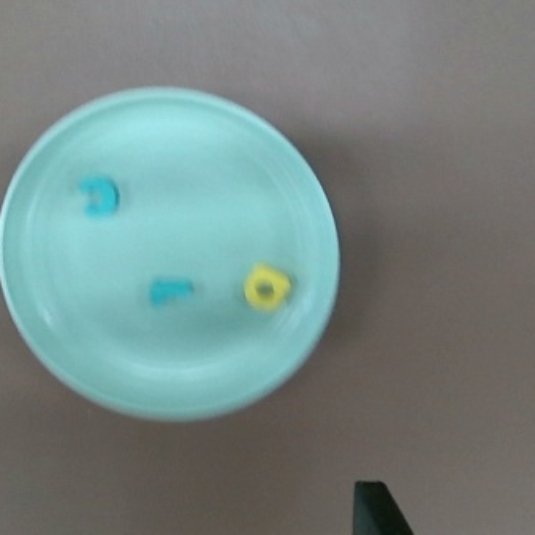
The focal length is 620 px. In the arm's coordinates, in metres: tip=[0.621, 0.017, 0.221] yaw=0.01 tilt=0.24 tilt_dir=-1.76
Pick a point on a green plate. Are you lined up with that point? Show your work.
Green plate: pixel (162, 216)
Going straight down, the gripper lands at: (213, 250)
Gap right in the picture ≈ -0.030 m
Gap up in the picture ≈ 0.021 m
Picture right, in the arm's axes = (cos(yaw), sin(yaw)) = (cos(0.01), sin(0.01)) = (1.000, 0.010)
Picture up, in the arm's axes = (-sin(yaw), cos(yaw)) = (-0.010, 1.000)
Move = gap right * picture right + gap up * picture up = -0.030 * (1.000, 0.010) + 0.021 * (-0.010, 1.000) = (-0.030, 0.021) m
New position = tip + move = (0.621, 0.017) + (-0.030, 0.021) = (0.591, 0.038) m
Length of the move = sqrt((-0.030)^2 + 0.021^2) = 0.037 m
Lined up (within 0.02 m)? 0.037 >= 0.02, so no
